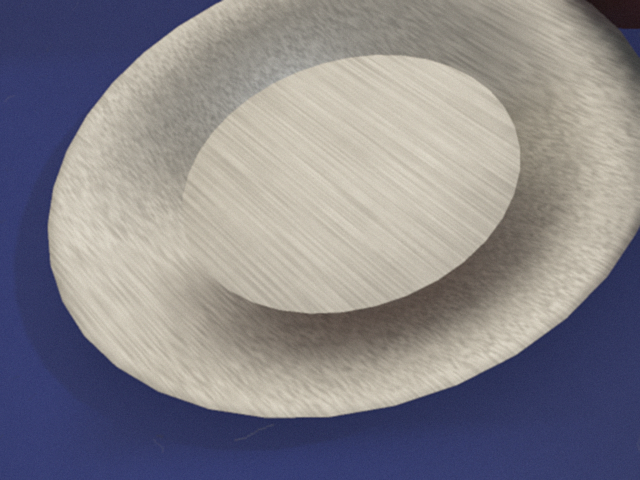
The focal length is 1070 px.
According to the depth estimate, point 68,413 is 36 centimetres from the camera.
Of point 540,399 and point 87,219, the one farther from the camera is point 87,219.
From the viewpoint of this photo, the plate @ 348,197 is 39 centimetres away.
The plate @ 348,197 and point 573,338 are 10 centimetres apart.
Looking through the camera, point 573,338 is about 33 centimetres away.
